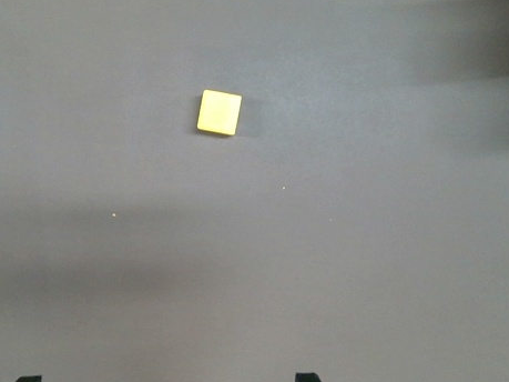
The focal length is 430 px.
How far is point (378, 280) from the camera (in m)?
0.627
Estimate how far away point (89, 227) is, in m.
0.630
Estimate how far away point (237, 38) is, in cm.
57.4
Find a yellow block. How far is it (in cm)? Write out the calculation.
Location: (219, 116)
Edge pixels: (215, 132), (222, 92)
Apparent span = √((222 - 215)² + (132 - 92)²) = 41 px
True span ≈ 5.0 cm
Depth = focal length × true span / apparent span = 430 × 5.0 / 41 = 52.4 cm
